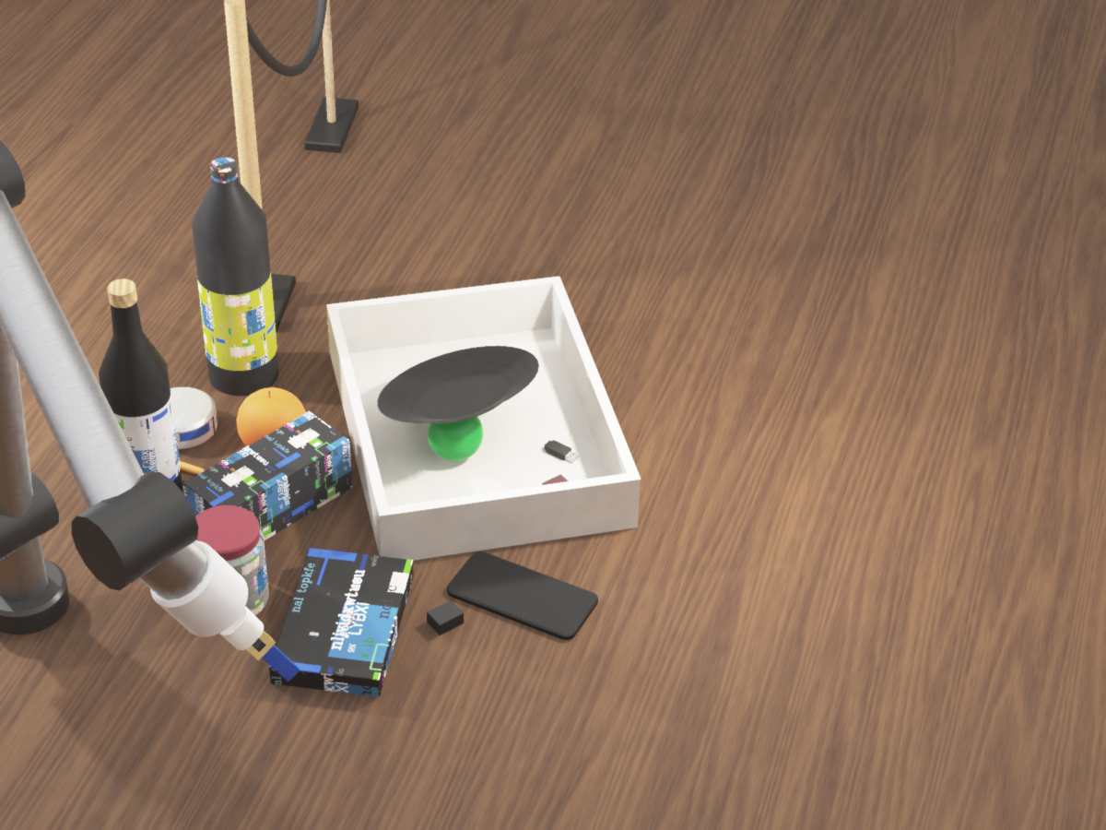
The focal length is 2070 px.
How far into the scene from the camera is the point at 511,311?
8.710 feet

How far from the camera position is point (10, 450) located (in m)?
2.10

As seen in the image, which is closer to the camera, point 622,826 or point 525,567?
point 622,826

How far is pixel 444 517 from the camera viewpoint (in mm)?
2322

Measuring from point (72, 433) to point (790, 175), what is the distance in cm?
149.0

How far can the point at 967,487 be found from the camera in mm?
2467

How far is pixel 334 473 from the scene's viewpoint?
94.72 inches

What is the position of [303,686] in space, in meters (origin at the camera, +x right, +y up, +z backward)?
(-0.264, -0.288, -2.196)

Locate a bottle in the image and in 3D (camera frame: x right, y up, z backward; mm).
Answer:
(235, 285), at (-378, 154, -2465)

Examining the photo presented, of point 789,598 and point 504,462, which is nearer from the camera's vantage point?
point 789,598

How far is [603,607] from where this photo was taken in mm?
2300

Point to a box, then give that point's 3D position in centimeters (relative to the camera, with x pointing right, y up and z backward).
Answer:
(278, 475), at (-31.1, -6.8, -234.7)

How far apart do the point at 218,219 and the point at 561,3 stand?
3.661 ft

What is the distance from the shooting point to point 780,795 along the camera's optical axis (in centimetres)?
209.8

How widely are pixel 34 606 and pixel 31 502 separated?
12.9cm

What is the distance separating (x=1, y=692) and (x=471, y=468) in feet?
1.99

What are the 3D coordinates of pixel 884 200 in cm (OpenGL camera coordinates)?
(47.0, 30.4, -293.6)

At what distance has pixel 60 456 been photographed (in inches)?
97.54
